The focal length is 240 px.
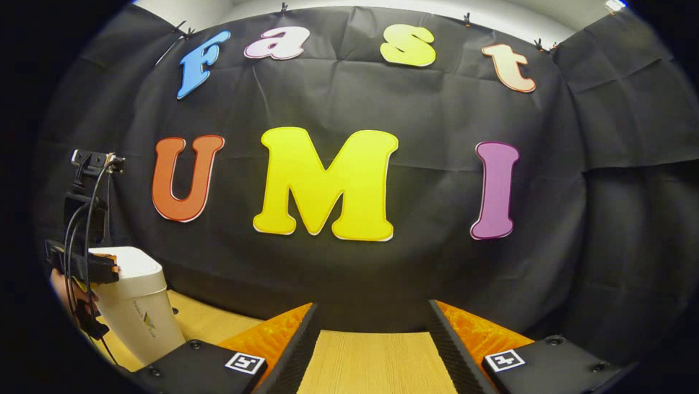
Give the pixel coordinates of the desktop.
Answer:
(373, 382)

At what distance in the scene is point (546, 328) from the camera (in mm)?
524

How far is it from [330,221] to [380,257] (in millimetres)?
159

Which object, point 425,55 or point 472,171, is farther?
point 425,55

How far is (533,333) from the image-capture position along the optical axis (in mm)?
528

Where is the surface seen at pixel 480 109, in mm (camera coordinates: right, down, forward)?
(401, -316, 590)

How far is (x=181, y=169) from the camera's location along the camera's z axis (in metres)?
0.597

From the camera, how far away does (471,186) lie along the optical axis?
1.780 feet

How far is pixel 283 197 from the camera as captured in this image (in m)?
0.573

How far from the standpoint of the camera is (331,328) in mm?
589

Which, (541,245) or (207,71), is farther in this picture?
(207,71)

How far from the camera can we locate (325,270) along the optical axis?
560mm

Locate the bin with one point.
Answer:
(139,307)

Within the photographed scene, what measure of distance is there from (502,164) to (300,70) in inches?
27.23

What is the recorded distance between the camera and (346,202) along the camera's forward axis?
55.9 centimetres

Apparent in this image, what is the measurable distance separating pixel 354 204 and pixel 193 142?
1.842 feet

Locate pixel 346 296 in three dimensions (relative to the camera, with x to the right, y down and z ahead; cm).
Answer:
(-1.2, 30.1, 56.6)

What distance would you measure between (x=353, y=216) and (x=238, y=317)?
54.3cm
